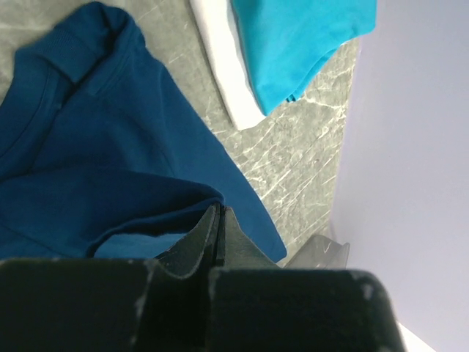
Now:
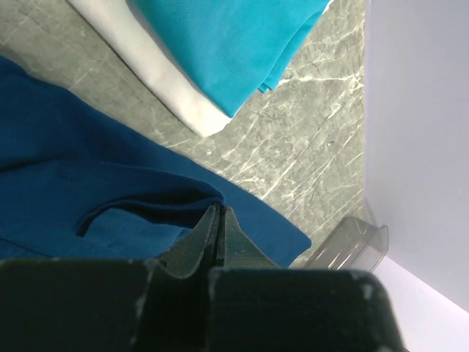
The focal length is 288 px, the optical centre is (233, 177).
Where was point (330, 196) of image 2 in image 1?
[307, 210]
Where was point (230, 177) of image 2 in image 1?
[244, 173]
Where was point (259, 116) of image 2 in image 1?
[275, 123]
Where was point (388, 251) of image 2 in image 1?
hidden
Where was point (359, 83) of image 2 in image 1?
[343, 114]
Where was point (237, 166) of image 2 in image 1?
[251, 163]
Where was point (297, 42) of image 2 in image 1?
[317, 68]
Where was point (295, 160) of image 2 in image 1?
[290, 170]
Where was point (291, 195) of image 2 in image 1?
[280, 202]
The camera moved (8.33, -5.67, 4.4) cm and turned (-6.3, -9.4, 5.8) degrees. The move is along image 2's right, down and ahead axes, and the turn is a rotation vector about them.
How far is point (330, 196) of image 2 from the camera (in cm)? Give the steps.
Same point in image 1: (307, 210)
Lens distortion: small
Corrected for the turn = (307, 210) rotated by (6.3, 9.4, -5.8) degrees = (361, 169)
Shift in x = 361 − 330 = 31 px
Pixels from centre = 361 − 233 = 128 px
Depth = (focal length × move right − pixels from centre × move ahead) ÷ shift = (288 × 8.33 − 128 × 4.4) ÷ 31 = (2399.04 − 563.2) ÷ 31 = 1835.84 ÷ 31 = 59.2 cm
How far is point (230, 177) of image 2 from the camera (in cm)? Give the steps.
Same point in image 1: (244, 173)
Lens distortion: small
Corrected for the turn = (244, 173) rotated by (6.3, 9.4, -5.8) degrees = (290, 137)
Shift in x = 290 − 230 = 60 px
Pixels from centre = 290 − 233 = 57 px
Depth = (focal length × move right − pixels from centre × move ahead) ÷ shift = (288 × 8.33 − 57 × 4.4) ÷ 60 = (2399.04 − 250.8) ÷ 60 = 2148.24 ÷ 60 = 35.8 cm
